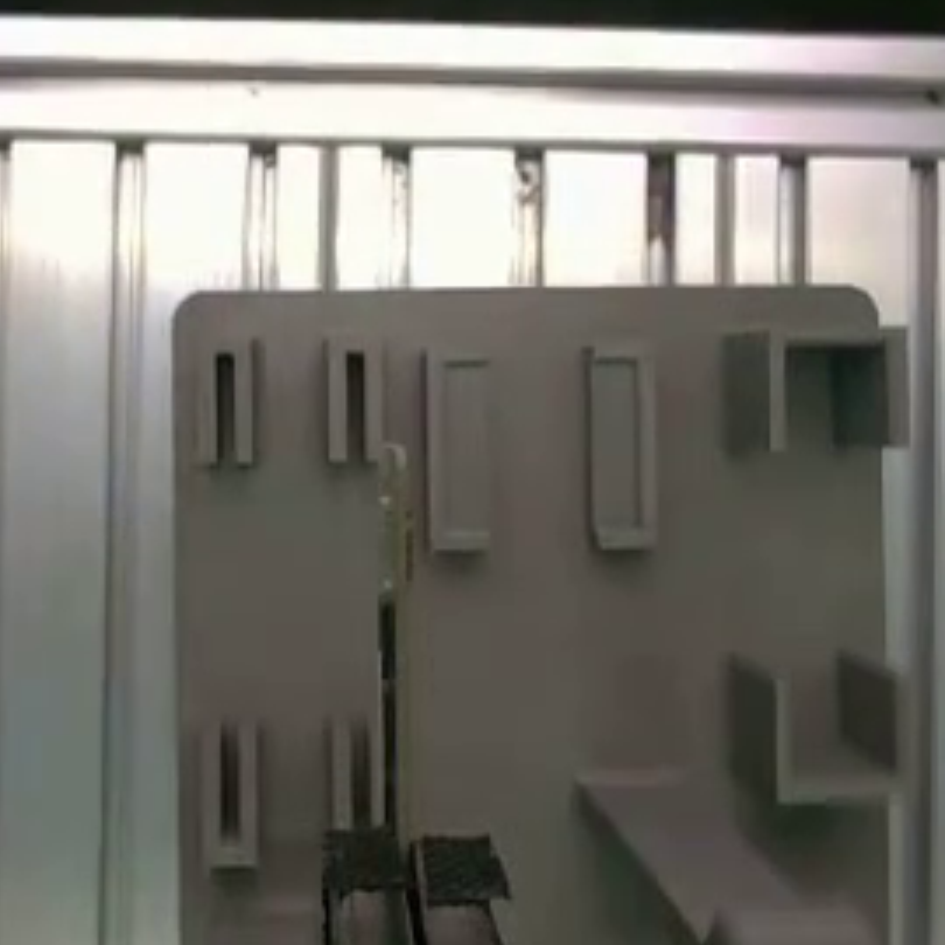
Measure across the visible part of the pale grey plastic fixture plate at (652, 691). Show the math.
Actual span ≈ 20.4 cm
Edge pixels: (180, 659), (880, 653)
Apparent span = √((880 − 180)² + (659 − 653)²) = 700 px
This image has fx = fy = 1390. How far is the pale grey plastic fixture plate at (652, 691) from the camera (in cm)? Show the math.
Depth = focal length × actual span / apparent span = 1390 × 20.4 / 700 = 40.5 cm
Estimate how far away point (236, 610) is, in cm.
40.2
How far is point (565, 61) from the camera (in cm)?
41.5
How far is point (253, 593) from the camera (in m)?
0.402
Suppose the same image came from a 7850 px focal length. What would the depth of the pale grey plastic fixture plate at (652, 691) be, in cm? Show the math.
Depth = focal length × actual span / apparent span = 7850 × 20.4 / 700 = 228.8 cm
